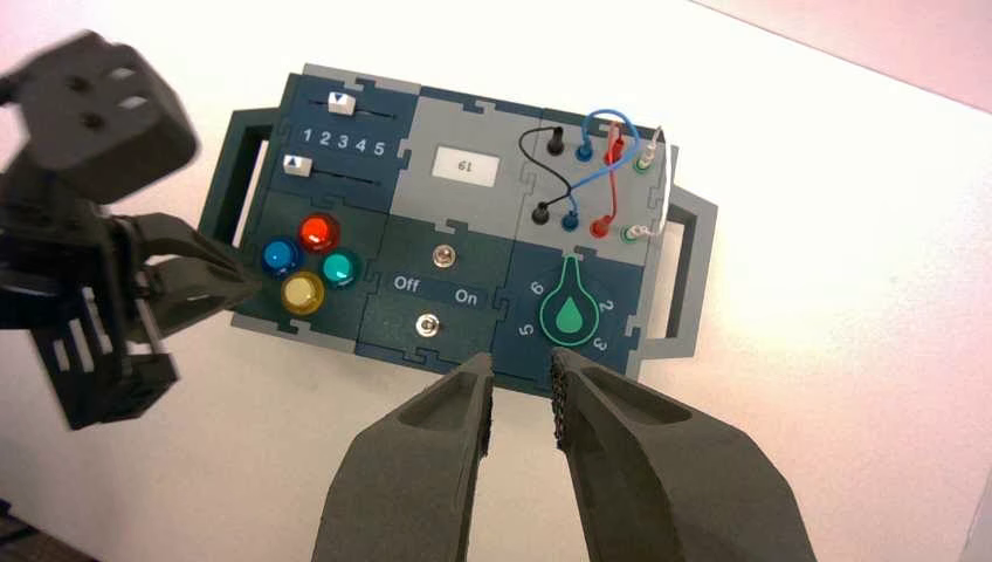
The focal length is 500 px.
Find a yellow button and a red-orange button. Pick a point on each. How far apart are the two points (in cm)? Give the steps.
Yellow button: at (301, 286), depth ≈ 36.9 cm
Red-orange button: at (318, 227), depth ≈ 37.4 cm
Difference in the image plane ≈ 4.5 cm
Depth difference = 37.4 - 36.9 = 0.5 cm
Straight-line distance = √(difference in the image plane² + depth difference²) = √(4.5² + 0.5²) = 4.5 cm
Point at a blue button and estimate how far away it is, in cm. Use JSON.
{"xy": [280, 254], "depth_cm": 37.2}
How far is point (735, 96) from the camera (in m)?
0.472
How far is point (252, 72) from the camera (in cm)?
49.4
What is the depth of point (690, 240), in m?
0.374
